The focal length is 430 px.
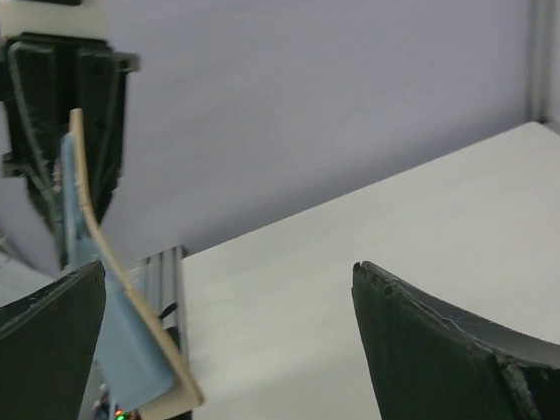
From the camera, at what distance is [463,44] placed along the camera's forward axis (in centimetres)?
75.9

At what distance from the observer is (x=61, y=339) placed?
10.4 centimetres

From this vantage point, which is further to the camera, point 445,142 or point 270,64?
point 445,142

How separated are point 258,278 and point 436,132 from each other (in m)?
0.435

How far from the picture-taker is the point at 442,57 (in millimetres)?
763

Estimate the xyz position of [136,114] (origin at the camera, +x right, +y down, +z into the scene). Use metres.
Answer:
(-0.241, -0.160, 0.705)

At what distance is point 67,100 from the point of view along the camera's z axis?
0.242 meters

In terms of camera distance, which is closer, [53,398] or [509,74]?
[53,398]

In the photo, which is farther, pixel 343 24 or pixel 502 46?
pixel 502 46

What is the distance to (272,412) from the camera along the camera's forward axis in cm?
54.5

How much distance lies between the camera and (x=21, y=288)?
457 millimetres

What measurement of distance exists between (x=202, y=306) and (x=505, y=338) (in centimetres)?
67.2

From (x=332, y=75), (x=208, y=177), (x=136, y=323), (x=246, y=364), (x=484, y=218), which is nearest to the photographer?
(x=136, y=323)

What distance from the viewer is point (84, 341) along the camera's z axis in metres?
0.120

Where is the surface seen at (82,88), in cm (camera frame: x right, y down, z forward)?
(-11.2, -6.9, 23.5)

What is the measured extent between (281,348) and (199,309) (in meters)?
0.174

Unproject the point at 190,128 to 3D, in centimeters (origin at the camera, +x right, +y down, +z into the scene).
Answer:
(-15.6, -14.1, 74.0)

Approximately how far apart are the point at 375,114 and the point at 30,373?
775mm

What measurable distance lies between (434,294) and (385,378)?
0.530 meters

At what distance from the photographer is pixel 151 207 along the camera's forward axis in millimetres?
816

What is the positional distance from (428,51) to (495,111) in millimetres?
197

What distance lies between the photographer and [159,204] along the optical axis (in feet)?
2.677

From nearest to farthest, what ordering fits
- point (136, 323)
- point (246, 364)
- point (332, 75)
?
1. point (136, 323)
2. point (246, 364)
3. point (332, 75)
